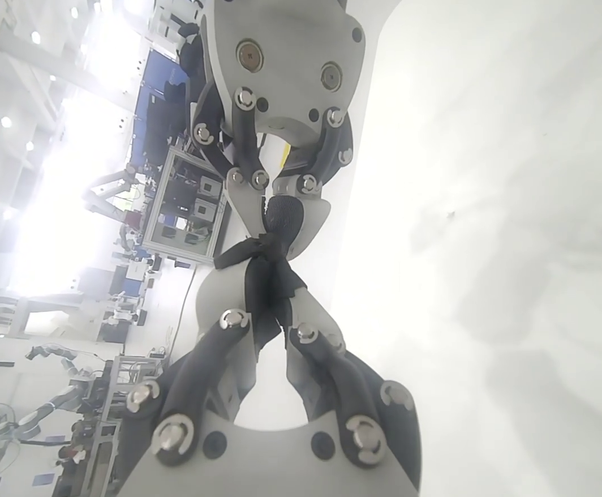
> Give an estimate of the distance between the spot at pixel x=209, y=364 and the spot at pixel x=44, y=326. I need it in cm. A rough figure will do. Tell me briefly.
Approximately 686 cm.
> Estimate the real-world distance between the spot at pixel x=84, y=312 and the spot at pixel x=399, y=470. I need it in cm. A rough figure will do. Tell me briefly.
Straight line: 680 cm.
> Judge whether the spot at pixel x=553, y=286 lies more than 10 cm away from the camera. Write 1 for yes and 0 for no.
1
> How far back from the lens is the spot at pixel x=377, y=275, in cm? A rough figure will do. Tell me briefly.
Estimated at 41 cm.
> Is the camera closer to the spot at pixel x=399, y=470 than to the spot at pixel x=84, y=312? Write 1 for yes and 0 for no.
1
> How far into the scene is the spot at pixel x=568, y=204, counting from the camera, in cm? A rough figure will do. Tell me briefly.
Depth: 27 cm.
> Say the depth of the spot at pixel x=44, y=326. I need it in cm. A rough figure will do. Tell me briefly.
The spot at pixel x=44, y=326 sits about 437 cm away.
